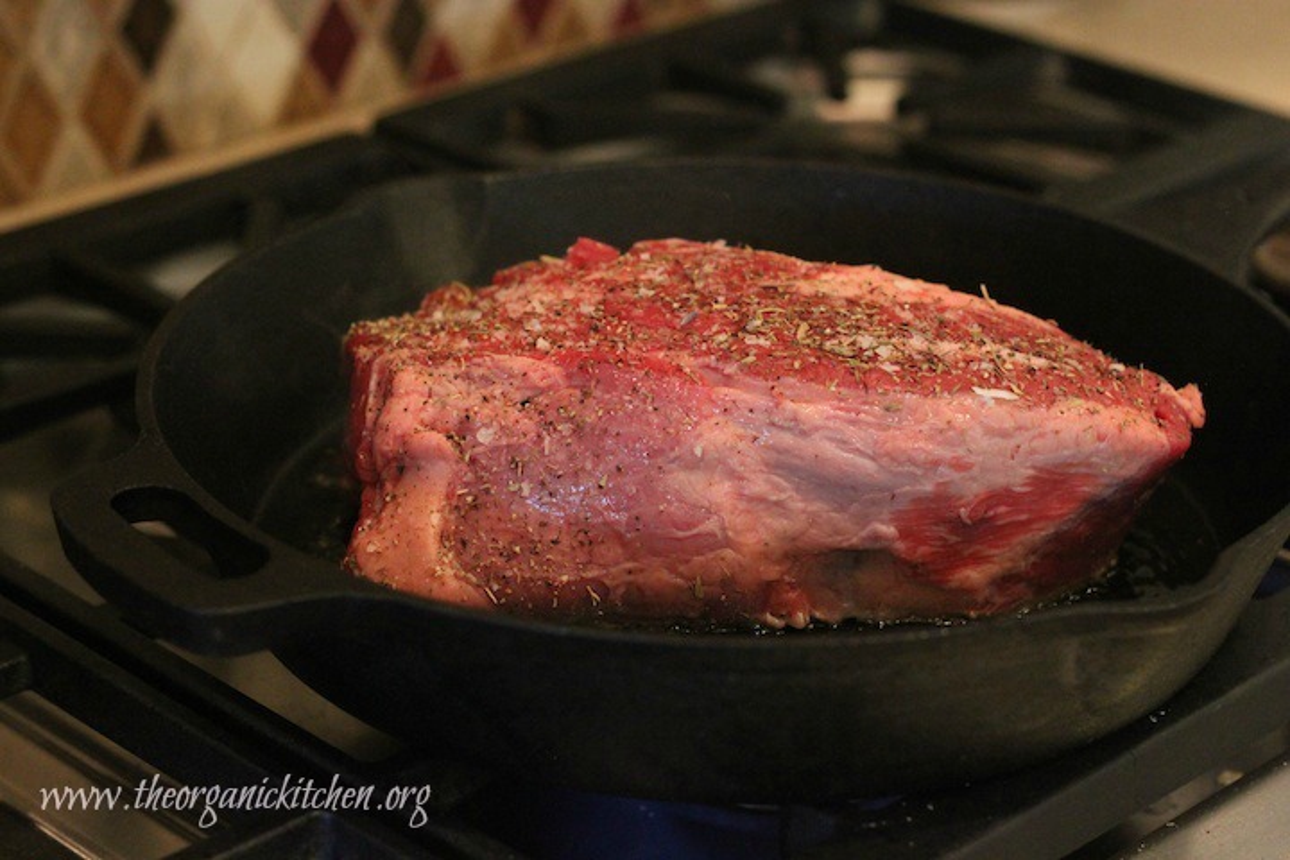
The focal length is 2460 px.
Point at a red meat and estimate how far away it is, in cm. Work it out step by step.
Location: (740, 441)
Edges: (353, 434), (1185, 448)
Apparent size = sqrt((1185 - 353)**2 + (448 - 434)**2) = 832 px
Actual size ~ 21.3 cm
Distance = focal length * actual size / apparent size = 2460 * 21.3 / 832 = 63.0 cm
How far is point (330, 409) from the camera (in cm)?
73.7
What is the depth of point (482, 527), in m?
0.627
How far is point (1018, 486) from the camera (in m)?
0.626
